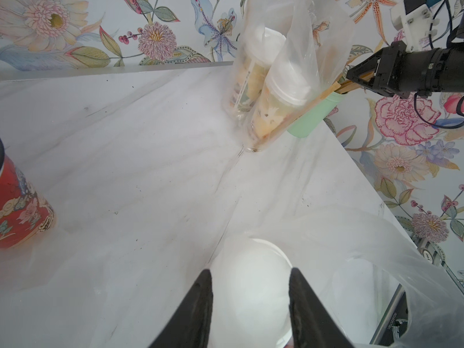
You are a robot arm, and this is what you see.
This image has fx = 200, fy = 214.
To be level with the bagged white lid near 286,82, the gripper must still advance 27.3 centimeters.
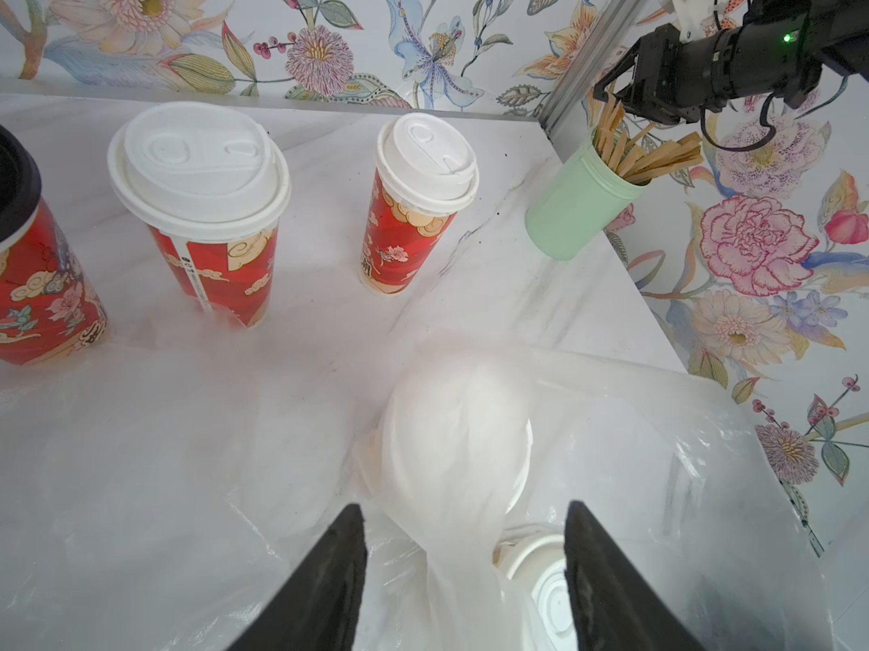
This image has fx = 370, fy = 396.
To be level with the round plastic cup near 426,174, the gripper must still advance 22.6 centimeters.
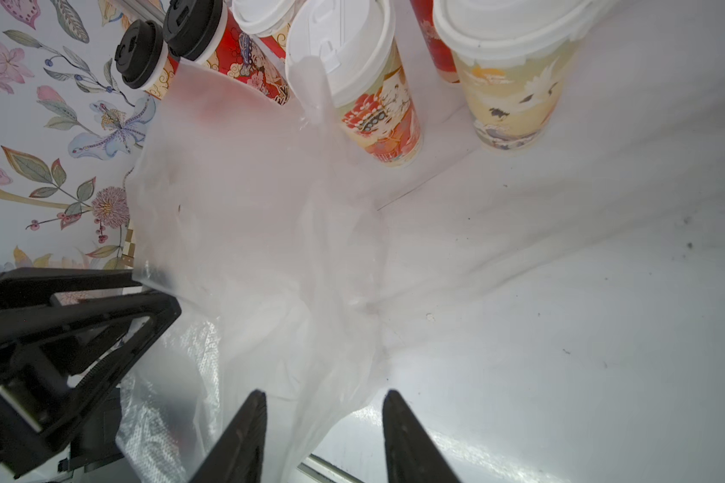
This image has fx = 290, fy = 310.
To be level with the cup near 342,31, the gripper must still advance 17.5 centimeters.
